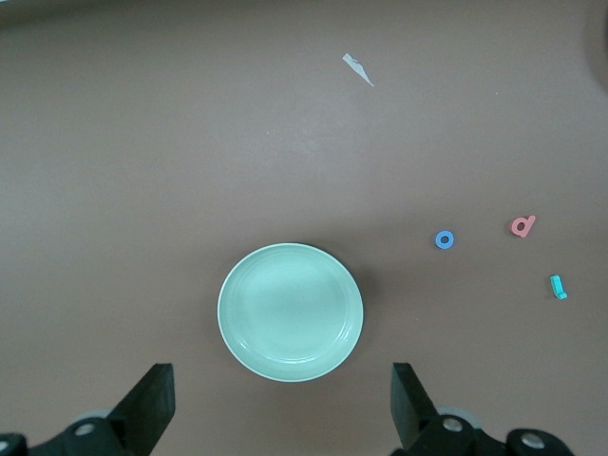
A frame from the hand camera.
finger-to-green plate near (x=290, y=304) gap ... 14 inches
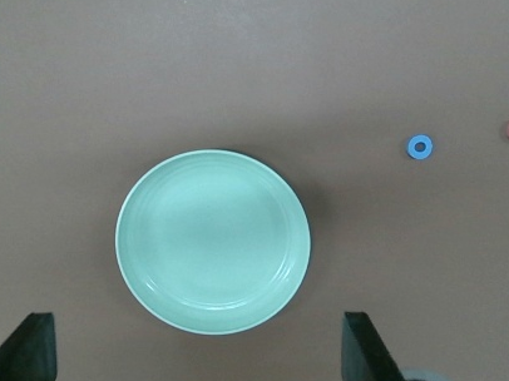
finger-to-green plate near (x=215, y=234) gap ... 14 inches
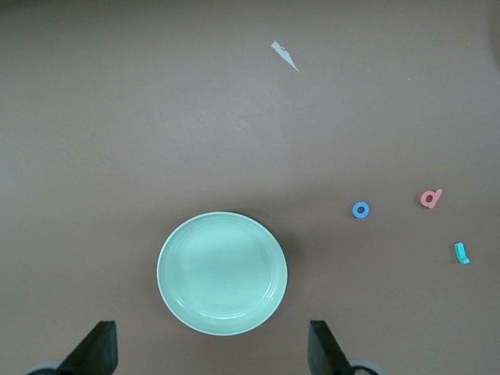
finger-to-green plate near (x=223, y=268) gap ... 14 inches
